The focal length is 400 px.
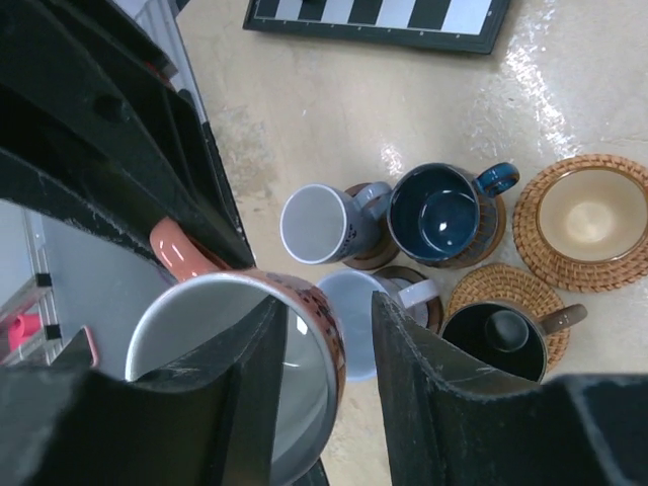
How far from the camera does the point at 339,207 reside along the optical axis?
1.145 ft

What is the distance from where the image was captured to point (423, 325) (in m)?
0.36

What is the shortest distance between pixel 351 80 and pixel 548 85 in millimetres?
194

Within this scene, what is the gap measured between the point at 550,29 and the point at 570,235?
0.18 m

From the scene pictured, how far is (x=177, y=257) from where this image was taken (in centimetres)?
14.3

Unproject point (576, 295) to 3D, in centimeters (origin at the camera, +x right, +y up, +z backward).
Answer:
(19.3, -3.6, -31.2)

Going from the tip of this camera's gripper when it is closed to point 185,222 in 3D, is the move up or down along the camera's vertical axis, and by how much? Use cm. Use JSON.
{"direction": "up", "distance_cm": 2.8}

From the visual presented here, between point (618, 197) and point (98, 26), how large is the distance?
0.29 meters

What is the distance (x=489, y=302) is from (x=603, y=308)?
0.12 meters

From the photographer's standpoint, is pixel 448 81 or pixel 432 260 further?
pixel 448 81

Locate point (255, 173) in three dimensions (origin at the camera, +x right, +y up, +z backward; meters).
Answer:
(-0.096, 0.095, -0.503)

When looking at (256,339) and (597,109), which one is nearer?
(256,339)

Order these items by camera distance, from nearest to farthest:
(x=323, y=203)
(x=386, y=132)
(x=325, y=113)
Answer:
(x=323, y=203), (x=386, y=132), (x=325, y=113)

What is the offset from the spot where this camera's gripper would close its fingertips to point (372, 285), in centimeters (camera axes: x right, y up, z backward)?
(3.2, -0.9, -15.3)

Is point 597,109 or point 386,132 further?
point 386,132

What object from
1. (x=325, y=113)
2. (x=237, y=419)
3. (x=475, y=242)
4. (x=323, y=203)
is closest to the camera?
(x=237, y=419)

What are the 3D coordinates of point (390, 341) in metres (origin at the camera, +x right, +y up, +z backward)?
(0.014, -0.023, -0.099)

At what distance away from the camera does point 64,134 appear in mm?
139

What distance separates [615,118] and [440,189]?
0.457 feet

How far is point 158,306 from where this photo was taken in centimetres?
12.5

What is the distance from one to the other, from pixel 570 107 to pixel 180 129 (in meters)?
0.30

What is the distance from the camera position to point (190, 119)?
6.85 inches

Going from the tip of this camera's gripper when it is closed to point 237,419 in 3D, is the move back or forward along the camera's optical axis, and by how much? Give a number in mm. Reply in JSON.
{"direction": "back", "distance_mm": 78}

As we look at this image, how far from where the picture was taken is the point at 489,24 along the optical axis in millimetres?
334

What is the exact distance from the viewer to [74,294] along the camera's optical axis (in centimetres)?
60.6

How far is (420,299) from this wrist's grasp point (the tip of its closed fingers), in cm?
15.5

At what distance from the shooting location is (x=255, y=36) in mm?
509
